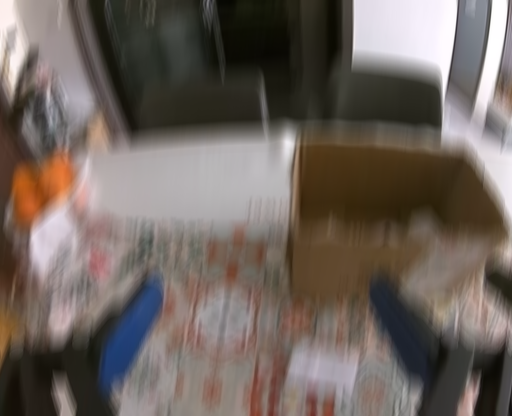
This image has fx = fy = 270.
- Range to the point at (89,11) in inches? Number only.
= 41.6
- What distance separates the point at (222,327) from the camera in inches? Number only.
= 12.3
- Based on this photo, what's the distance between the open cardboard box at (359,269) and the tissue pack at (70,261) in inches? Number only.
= 15.4
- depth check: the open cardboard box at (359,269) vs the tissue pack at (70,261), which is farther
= tissue pack
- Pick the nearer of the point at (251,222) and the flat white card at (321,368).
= flat white card at (321,368)
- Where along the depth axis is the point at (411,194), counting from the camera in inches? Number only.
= 13.3
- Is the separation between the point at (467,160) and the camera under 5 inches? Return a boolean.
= False
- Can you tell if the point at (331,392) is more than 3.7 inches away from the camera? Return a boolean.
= True
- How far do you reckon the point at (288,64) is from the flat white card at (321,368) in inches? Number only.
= 131.1
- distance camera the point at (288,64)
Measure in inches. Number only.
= 115.1
